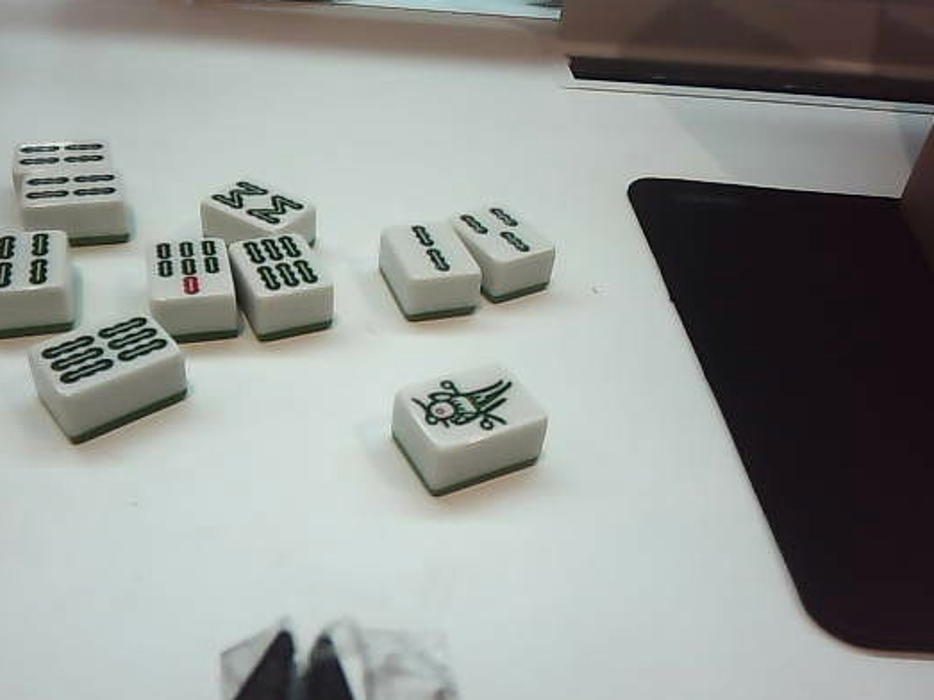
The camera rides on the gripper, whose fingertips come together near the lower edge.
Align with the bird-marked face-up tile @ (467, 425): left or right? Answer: Right.
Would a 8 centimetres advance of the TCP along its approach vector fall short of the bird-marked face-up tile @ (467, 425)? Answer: Yes
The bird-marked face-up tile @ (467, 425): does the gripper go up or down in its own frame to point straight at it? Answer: Down.
